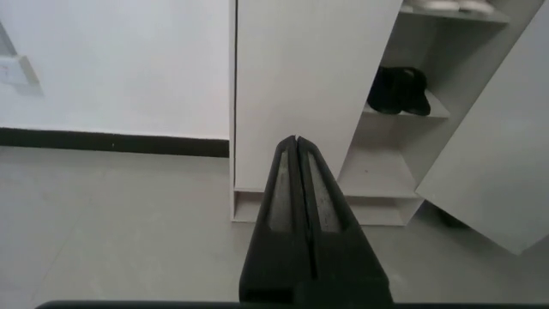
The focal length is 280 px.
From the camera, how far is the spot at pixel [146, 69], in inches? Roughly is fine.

The depth is 30 inches.

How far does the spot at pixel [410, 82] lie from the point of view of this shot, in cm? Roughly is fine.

Estimated at 70 centimetres.

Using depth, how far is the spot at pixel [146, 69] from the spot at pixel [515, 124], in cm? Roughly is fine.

Straight line: 85 centimetres.

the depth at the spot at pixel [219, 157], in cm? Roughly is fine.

Roughly 96 centimetres from the viewpoint.

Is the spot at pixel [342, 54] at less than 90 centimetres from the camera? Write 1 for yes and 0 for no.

1

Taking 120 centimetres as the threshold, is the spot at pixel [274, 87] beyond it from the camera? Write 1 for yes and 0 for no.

0

